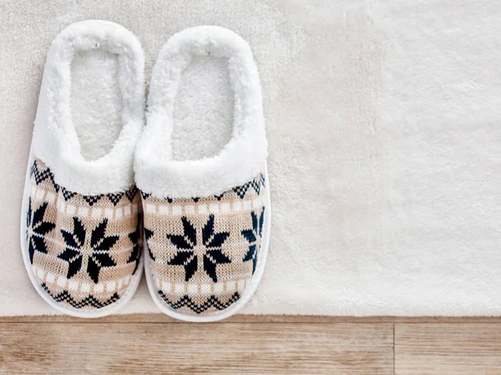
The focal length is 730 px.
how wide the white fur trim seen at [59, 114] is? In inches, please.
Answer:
3.7in
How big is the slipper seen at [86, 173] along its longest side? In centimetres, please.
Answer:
26.7cm
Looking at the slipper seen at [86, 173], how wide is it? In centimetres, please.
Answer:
9.3cm
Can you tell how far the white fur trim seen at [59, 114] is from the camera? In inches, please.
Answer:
25.5in
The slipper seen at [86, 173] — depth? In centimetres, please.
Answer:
62.4cm
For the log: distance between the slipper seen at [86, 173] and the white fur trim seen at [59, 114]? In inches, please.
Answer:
2.5in
